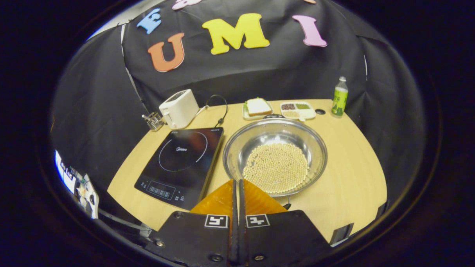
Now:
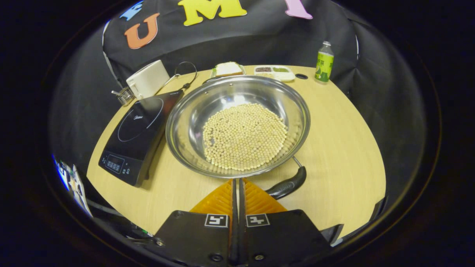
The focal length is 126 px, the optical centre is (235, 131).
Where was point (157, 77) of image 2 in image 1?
[190, 108]
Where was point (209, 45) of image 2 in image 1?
[236, 78]
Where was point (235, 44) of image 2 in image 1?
[260, 78]
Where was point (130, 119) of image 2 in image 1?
[171, 149]
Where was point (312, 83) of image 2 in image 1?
[329, 118]
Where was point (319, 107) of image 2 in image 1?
[335, 141]
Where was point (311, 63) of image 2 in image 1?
[326, 94]
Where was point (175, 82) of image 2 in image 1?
[206, 114]
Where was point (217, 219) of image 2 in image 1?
on the gripper
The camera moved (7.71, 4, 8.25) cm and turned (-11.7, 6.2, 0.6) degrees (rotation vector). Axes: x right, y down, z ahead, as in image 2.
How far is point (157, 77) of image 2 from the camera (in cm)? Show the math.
In image 1: (190, 108)
Lens distortion: too large to triangulate
Depth ≈ 50.7 cm
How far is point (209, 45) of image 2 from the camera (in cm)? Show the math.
In image 1: (236, 78)
Lens distortion: too large to triangulate
Depth ≈ 54.6 cm
